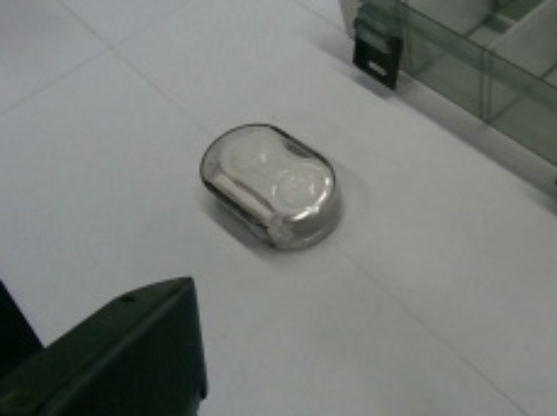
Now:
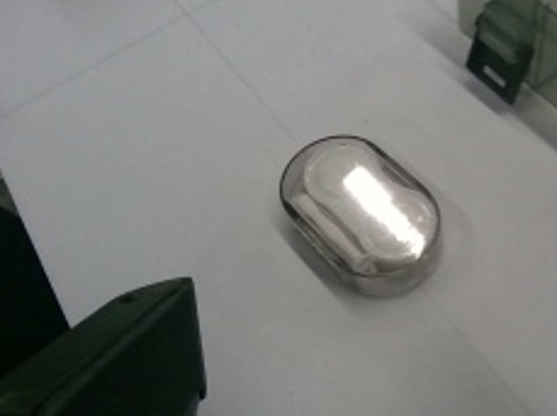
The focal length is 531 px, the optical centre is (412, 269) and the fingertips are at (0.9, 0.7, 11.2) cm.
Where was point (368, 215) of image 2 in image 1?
[276, 183]
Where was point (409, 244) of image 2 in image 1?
[311, 201]
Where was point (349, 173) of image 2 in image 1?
[258, 153]
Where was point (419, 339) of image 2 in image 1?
[329, 279]
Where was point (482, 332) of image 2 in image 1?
[381, 266]
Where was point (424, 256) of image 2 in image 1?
[324, 209]
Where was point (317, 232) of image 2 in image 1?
[234, 201]
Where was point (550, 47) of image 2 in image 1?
[416, 38]
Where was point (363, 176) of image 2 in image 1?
[270, 153]
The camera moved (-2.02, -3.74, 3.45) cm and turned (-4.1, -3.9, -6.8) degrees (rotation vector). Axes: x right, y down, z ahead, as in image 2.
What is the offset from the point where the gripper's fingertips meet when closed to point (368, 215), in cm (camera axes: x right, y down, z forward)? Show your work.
Match in image 1: (276, 183)
Lens distortion: small
Corrected for the turn = (276, 183) rotated by (4.1, 3.9, 6.8) degrees = (325, 132)
Disparity in y = 132 - 215 = -83 px
Pixels from centre = 132 - 269 = -137 px
Depth = (focal length * move down - pixels from centre * move ahead) / disparity = (531 * (-3.74) - (-137) * 3.45) / (-83) = (-1985.94 - (-472.65)) / (-83) = -1513.29 / (-83) = 18.2 cm
Right of the camera = (x - centre x) * depth / focal length = (368 - 412) * 18.2 / 531 = -1.5 cm
Down from the camera = (y - centre y) * depth / focal length = (215 - 269) * 18.2 / 531 = -1.9 cm
Offset = (right, down, depth) - fingertips = (-1.5, -1.9, 18.2) - (0.9, 0.7, 11.2) = (-2.4, -2.6, 7.0) cm
Between the fingers? no
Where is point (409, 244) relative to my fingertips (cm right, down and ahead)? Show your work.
Match in image 1: (311, 201)
Lens distortion: small
Corrected for the turn = (311, 201) rotated by (4.1, 3.9, 6.8) degrees = (358, 153)
Disparity in y = 153 - 244 = -91 px
Pixels from centre = 153 - 269 = -116 px
Depth = (focal length * move down - pixels from centre * move ahead) / disparity = (531 * (-3.74) - (-116) * 3.45) / (-91) = (-1985.94 - (-400.2)) / (-91) = -1585.74 / (-91) = 17.4 cm
Right of the camera = (x - centre x) * depth / focal length = (409 - 412) * 17.4 / 531 = -0.1 cm
Down from the camera = (y - centre y) * depth / focal length = (244 - 269) * 17.4 / 531 = -0.8 cm
Offset = (right, down, depth) - fingertips = (-0.1, -0.8, 17.4) - (0.9, 0.7, 11.2) = (-1.0, -1.5, 6.2) cm
Between the fingers? no
